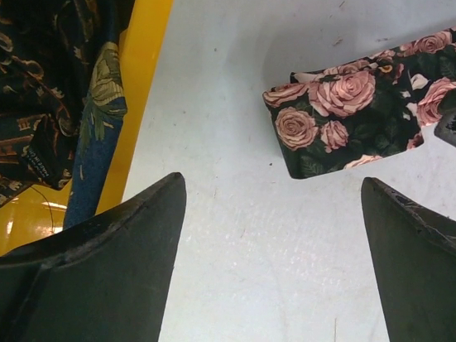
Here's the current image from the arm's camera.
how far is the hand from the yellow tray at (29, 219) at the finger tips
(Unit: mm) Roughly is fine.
The distance from the fingertips to the yellow tray is 121 mm.

